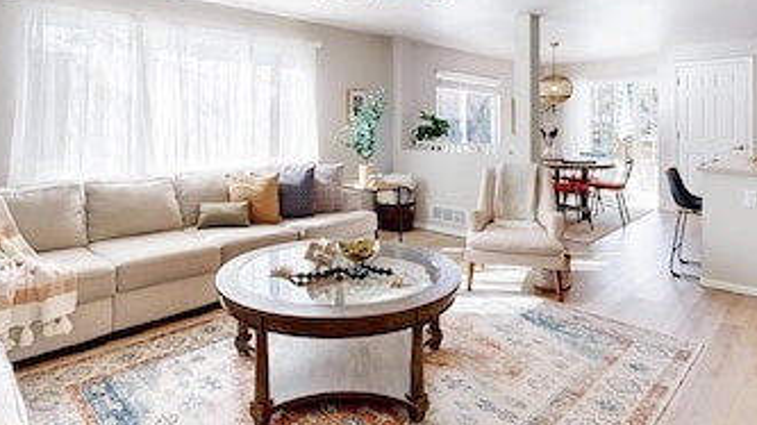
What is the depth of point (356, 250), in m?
2.73
